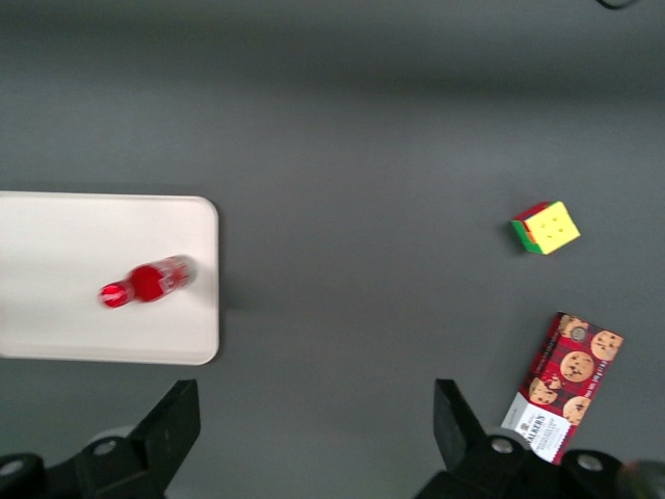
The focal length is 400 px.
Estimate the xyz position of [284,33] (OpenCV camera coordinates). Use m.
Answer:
(-0.080, -0.322, 0.593)

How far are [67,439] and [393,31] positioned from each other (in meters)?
0.848

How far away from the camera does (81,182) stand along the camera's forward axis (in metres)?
0.626

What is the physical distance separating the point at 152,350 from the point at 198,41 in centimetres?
49.2

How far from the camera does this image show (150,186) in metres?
0.624

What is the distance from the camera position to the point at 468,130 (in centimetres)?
60.0

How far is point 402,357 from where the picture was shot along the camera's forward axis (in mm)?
641

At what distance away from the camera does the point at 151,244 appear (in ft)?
2.074

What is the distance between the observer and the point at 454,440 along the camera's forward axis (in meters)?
0.107

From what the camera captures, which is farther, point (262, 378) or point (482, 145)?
point (262, 378)

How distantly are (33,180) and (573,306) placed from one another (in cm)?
87.4

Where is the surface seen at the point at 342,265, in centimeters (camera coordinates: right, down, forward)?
(0.7, 2.5, 62.8)

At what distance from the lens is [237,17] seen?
59.3 centimetres

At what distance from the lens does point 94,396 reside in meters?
0.665

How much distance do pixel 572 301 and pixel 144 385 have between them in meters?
0.703

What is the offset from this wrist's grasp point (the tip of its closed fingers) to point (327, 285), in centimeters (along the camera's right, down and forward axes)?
(-0.6, 0.3, 47.7)

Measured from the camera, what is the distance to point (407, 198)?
24.15 inches

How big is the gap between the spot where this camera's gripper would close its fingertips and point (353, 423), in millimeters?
553

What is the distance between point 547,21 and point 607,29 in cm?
8.8

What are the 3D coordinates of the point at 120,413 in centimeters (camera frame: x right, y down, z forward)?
(-36.6, 27.5, 66.7)

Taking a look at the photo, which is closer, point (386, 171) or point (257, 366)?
point (386, 171)

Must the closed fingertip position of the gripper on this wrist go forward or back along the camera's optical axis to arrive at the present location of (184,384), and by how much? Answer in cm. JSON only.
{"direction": "back", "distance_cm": 2.0}

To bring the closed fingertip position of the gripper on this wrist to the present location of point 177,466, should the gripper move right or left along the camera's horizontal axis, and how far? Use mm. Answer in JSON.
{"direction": "left", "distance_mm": 39}

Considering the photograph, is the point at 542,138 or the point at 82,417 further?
the point at 82,417

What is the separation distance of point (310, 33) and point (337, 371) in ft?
1.716
